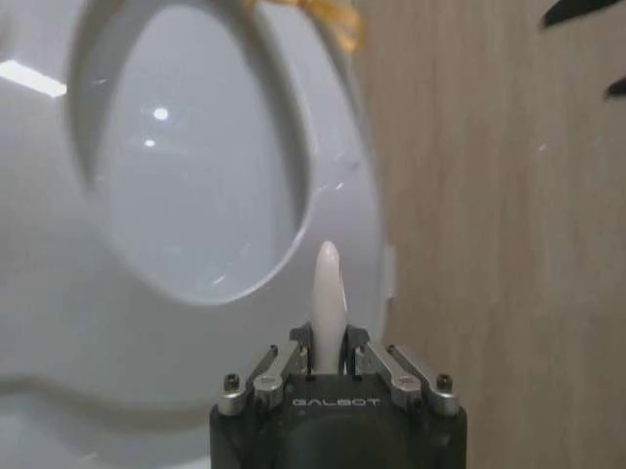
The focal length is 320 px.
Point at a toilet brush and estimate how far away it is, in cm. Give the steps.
Position in the image: (329, 298)
Endpoints: (313, 307), (346, 307)
Apparent span = 346 - 313 = 33 px
Actual span ≈ 2.0 cm
Depth = focal length × actual span / apparent span = 320 × 2.0 / 33 = 19.4 cm
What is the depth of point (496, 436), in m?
0.543
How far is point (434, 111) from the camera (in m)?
0.700
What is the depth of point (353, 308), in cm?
30.0
